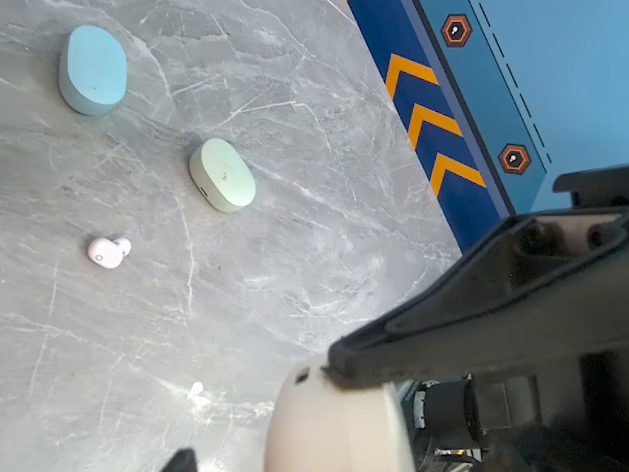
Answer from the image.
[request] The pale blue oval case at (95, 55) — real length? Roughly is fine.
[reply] around 6 cm
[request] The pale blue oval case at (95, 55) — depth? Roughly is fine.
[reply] around 34 cm
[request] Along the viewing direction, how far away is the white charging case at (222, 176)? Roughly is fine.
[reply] around 39 cm
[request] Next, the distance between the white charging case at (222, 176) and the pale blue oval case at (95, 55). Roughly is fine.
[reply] around 12 cm
